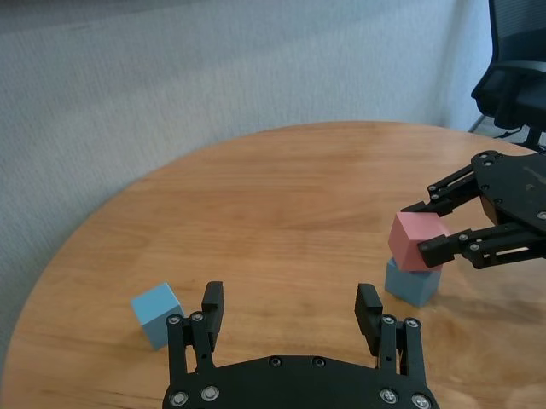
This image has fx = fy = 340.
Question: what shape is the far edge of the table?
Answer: curved, rounded

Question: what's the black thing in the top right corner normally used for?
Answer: sitting on

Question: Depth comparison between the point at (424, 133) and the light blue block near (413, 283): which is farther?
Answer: The point at (424, 133)

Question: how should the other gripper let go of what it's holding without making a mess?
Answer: open slowly once it's steady, then back away

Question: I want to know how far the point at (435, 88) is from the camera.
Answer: Approximately 140.6 centimeters

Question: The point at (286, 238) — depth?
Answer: Approximately 33.9 centimeters

